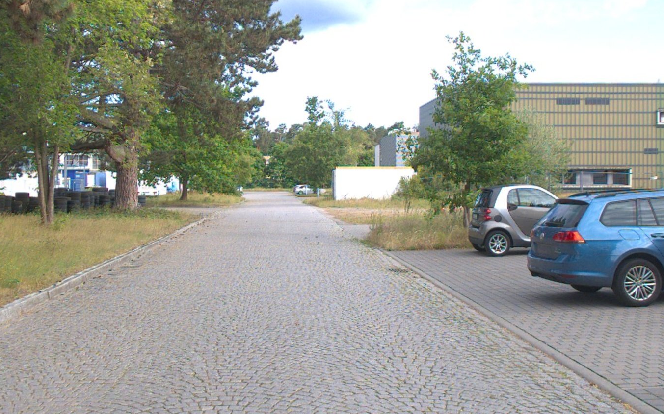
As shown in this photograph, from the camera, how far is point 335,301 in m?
11.0

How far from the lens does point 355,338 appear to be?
26.6 feet

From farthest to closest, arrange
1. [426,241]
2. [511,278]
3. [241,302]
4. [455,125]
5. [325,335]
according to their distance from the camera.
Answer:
1. [455,125]
2. [426,241]
3. [511,278]
4. [241,302]
5. [325,335]

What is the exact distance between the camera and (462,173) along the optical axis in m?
21.6

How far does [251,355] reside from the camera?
7.19 metres

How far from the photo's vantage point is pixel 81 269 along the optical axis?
14.0 metres

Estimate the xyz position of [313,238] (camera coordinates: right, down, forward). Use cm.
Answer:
(-56, 92, 2401)

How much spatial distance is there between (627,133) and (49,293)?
71.7 metres

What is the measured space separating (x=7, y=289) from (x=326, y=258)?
8107 mm

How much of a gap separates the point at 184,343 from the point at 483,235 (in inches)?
461

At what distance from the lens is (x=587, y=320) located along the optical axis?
385 inches

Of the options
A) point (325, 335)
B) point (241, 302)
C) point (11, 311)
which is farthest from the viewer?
point (241, 302)

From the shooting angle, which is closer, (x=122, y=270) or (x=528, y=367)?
(x=528, y=367)

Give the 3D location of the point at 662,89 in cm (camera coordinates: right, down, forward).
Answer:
(3080, -1046, 7523)

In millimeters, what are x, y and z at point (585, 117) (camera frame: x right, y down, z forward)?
(23564, -7948, 74645)

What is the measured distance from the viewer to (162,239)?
913 inches

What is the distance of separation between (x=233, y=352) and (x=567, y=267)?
5.39 m

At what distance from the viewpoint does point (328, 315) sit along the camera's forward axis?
9638 millimetres

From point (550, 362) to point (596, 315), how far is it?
8.89 feet

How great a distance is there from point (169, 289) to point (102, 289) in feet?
4.17

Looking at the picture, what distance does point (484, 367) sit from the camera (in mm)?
7126

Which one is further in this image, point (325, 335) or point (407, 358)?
point (325, 335)
